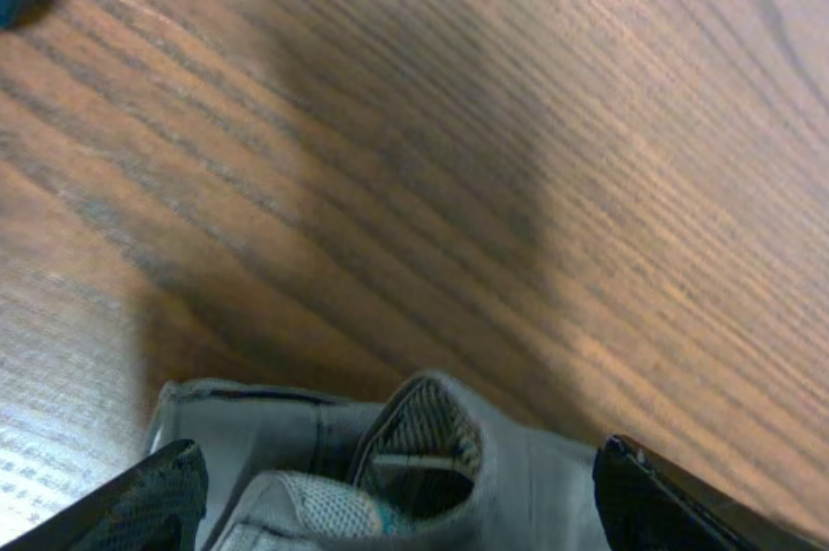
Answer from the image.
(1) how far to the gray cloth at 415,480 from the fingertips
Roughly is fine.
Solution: around 0.04 m
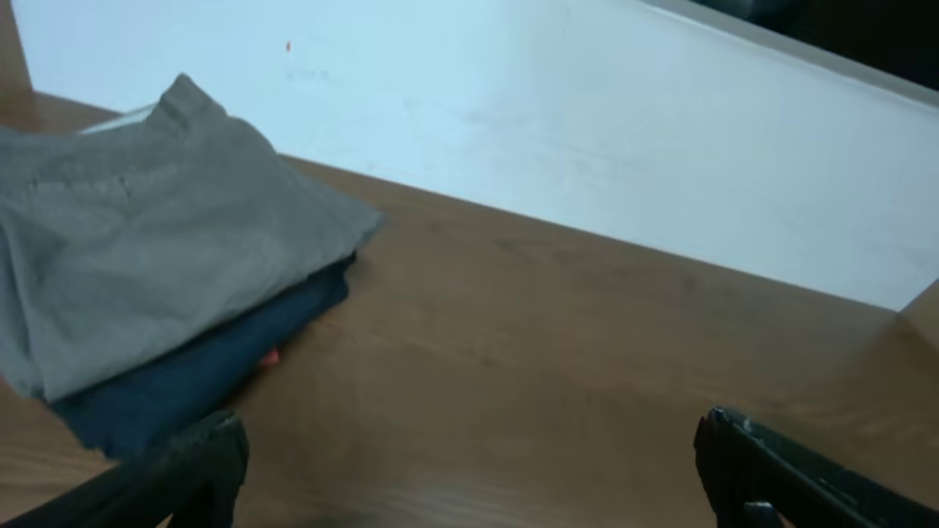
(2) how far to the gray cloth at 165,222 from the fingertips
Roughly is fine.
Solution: around 0.37 m
